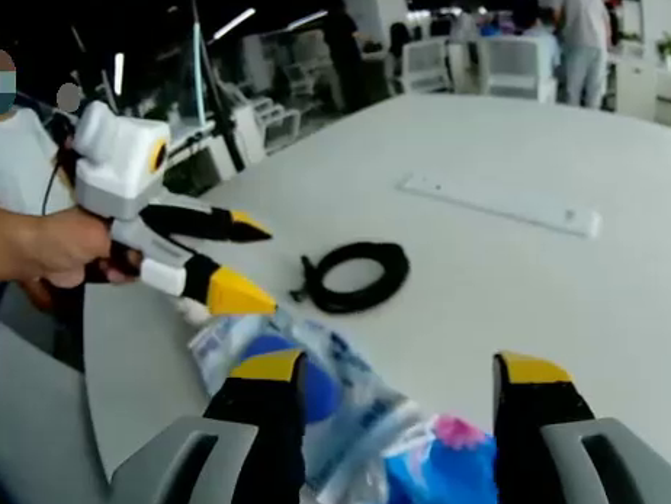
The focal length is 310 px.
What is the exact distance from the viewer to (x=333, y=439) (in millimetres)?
196

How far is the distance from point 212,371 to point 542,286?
329 mm

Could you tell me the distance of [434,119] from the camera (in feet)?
2.273

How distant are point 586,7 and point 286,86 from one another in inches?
171.33

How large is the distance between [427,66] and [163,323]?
9.686ft

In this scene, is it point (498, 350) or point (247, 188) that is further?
point (247, 188)

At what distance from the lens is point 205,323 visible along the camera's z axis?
0.323m

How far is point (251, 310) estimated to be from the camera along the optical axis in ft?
0.639

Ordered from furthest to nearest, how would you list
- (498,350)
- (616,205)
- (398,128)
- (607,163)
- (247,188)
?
(398,128)
(247,188)
(607,163)
(616,205)
(498,350)

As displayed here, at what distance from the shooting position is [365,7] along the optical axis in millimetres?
3634

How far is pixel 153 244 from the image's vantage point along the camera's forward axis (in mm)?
175

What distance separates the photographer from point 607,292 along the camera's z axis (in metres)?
0.204

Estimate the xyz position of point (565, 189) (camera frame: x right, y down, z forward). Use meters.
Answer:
(0.321, -0.083, 0.338)

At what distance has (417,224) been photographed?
0.376 m

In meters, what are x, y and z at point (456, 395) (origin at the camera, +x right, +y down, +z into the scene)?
(0.085, 0.111, 0.200)

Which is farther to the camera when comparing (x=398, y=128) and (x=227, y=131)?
(x=227, y=131)

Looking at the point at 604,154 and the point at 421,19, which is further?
the point at 421,19

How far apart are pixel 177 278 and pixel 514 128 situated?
66.9 cm

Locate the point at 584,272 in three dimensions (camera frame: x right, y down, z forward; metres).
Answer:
(0.244, 0.028, 0.233)

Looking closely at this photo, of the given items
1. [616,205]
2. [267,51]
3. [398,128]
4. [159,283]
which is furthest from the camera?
[267,51]

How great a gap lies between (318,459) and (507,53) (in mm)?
2181

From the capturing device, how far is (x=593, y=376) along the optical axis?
16.0 centimetres

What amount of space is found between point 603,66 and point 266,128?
2676 millimetres
